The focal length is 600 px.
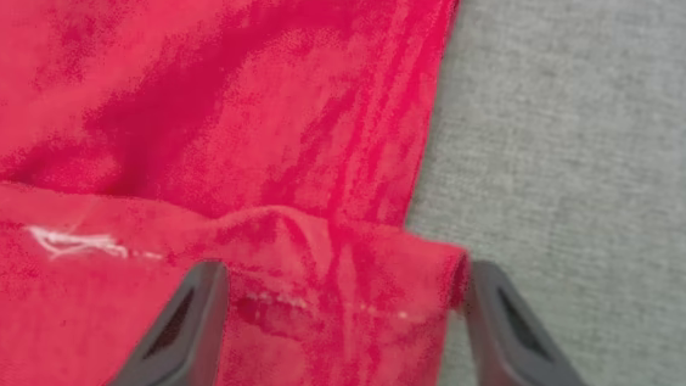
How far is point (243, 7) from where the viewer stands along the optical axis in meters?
0.136

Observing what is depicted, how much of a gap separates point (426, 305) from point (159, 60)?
0.256ft

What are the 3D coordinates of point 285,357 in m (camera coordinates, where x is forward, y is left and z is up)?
(0.118, 0.012, -0.033)

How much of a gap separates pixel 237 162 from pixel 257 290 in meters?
0.029

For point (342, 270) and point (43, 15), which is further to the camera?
point (43, 15)

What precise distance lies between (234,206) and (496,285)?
59mm

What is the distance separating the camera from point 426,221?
0.128m

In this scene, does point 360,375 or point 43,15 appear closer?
point 360,375

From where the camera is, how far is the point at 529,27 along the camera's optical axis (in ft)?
0.466

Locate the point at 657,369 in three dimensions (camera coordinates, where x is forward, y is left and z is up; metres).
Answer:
(0.120, -0.065, -0.036)

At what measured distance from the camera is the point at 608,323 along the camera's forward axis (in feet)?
0.401

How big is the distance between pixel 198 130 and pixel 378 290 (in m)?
0.054

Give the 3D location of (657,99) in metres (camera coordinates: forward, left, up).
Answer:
(0.137, -0.071, 0.021)

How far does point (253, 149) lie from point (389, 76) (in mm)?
34

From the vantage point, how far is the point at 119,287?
0.122 metres

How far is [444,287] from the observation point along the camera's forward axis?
118 millimetres

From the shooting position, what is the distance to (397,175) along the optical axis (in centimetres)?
12.9

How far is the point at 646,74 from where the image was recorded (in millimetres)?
139

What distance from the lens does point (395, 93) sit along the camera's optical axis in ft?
0.440

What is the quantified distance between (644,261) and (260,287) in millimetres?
81

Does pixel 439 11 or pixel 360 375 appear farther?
pixel 439 11
